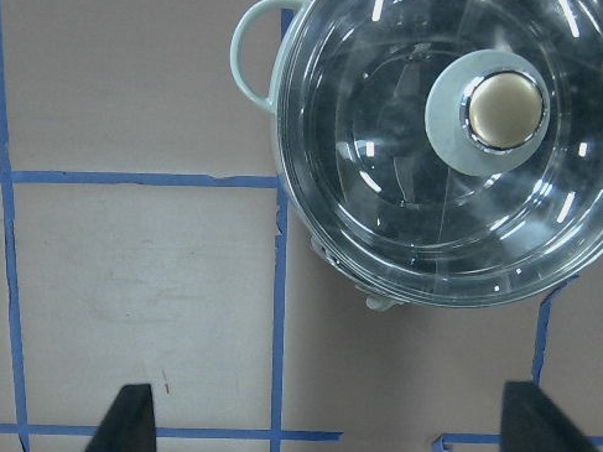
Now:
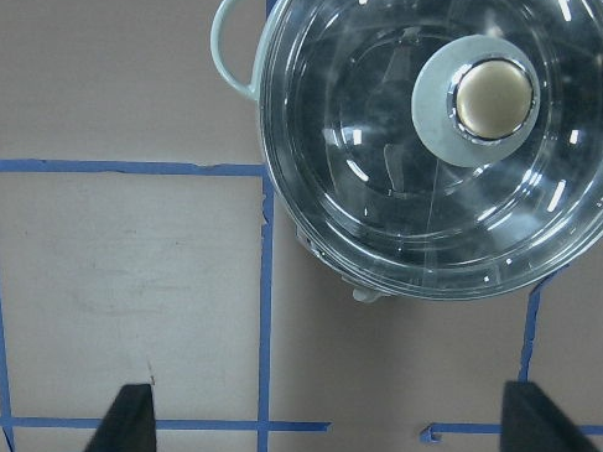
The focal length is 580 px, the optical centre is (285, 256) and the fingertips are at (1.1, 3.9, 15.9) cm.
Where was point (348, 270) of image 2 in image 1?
[363, 278]
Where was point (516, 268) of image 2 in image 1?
[526, 277]
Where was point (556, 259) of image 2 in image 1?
[566, 268]
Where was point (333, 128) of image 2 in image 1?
[347, 140]
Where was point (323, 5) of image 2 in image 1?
[339, 21]
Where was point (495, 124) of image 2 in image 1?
[507, 134]
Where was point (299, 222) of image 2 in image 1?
[315, 230]
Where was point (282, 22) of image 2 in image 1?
[300, 37]
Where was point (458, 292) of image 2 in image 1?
[469, 300]
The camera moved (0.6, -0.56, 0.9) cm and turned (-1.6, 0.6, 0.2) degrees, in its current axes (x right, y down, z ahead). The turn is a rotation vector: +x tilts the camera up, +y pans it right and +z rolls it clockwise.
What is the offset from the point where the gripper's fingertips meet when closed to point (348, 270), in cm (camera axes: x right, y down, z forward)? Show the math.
Same point in image 1: (363, 278)
Lens distortion: small
Corrected for the turn = (363, 278) rotated by (1.6, -0.6, -0.2) degrees = (357, 262)
Shift in x = 357 − 348 = 9 px, too small to triangulate
Depth ≈ 35.9 cm
Right of the camera = (x − centre x) × depth / focal length = (348 − 285) × 35.9 / 580 = 3.9 cm
Down from the camera = (y − centre y) × depth / focal length = (270 − 256) × 35.9 / 580 = 0.9 cm
From the fingertips = (right, down, depth) − fingertips = (3.9, 0.9, 35.9) − (1.1, 3.9, 15.9) = (2.8, -3.0, 20.0) cm
Between the fingers? no
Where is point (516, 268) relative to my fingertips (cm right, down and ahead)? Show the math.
Same point in image 1: (526, 277)
Lens distortion: small
Corrected for the turn = (526, 277) rotated by (1.6, -0.6, -0.2) degrees = (519, 260)
Shift in y = 260 − 268 = -8 px, too small to triangulate
Depth ≈ 36.6 cm
Right of the camera = (x − centre x) × depth / focal length = (516 − 285) × 36.6 / 580 = 14.6 cm
Down from the camera = (y − centre y) × depth / focal length = (268 − 256) × 36.6 / 580 = 0.8 cm
From the fingertips = (right, down, depth) − fingertips = (14.6, 0.8, 36.6) − (1.1, 3.9, 15.9) = (13.5, -3.1, 20.7) cm
Between the fingers? no
